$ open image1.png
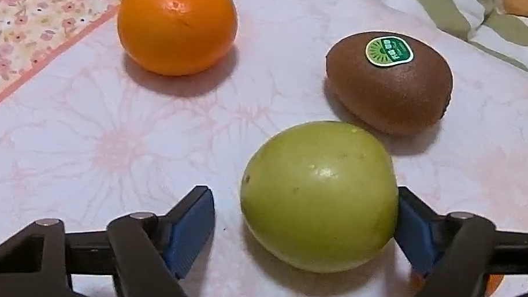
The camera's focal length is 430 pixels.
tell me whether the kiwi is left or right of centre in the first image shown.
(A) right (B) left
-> A
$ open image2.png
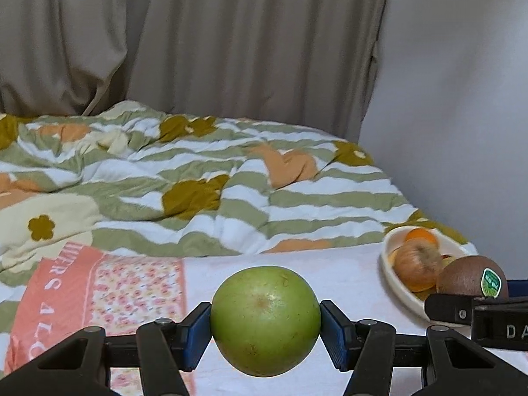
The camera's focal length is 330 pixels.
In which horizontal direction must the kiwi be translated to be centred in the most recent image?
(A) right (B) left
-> B
